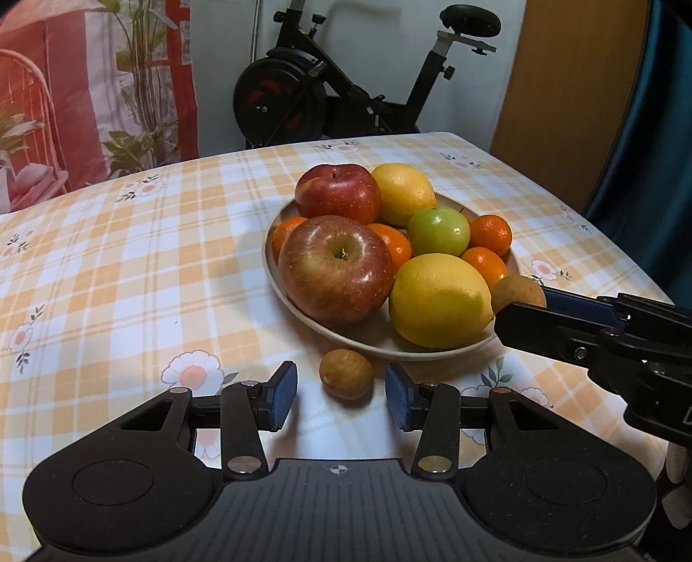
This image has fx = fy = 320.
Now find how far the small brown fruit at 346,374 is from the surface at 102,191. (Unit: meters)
about 0.391m
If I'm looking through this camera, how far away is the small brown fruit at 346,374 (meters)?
about 0.158m
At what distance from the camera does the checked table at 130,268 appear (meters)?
about 0.231m
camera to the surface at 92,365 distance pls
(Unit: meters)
about 0.167m
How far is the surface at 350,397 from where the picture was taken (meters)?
about 0.164m
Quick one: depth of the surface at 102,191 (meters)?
about 0.321m
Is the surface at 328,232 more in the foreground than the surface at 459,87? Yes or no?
yes
